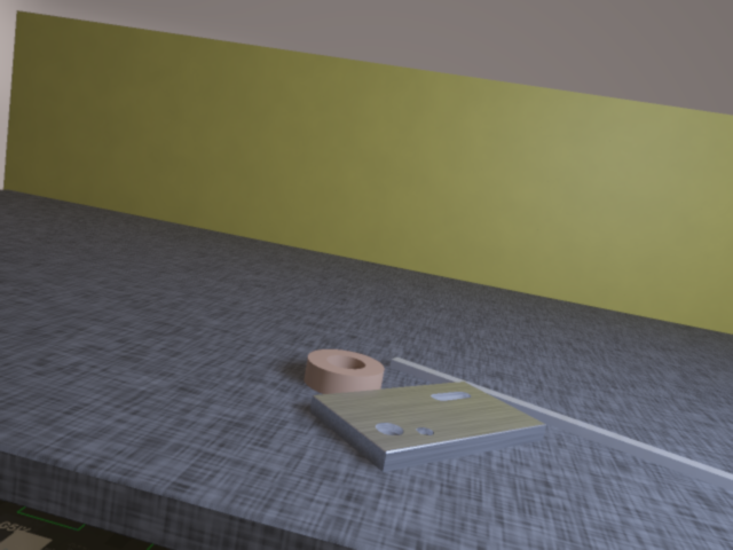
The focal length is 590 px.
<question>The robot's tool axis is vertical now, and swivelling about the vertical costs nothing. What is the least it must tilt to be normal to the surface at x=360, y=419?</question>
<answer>about 0°</answer>
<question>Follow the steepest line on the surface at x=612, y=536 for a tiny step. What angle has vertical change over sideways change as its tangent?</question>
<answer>about 0°</answer>
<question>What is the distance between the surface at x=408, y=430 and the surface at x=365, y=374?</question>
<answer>about 0.08 meters</answer>
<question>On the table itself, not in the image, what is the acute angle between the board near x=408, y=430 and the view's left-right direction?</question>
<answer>about 36°</answer>
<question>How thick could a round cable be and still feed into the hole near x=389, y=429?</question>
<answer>about 0.02 meters</answer>
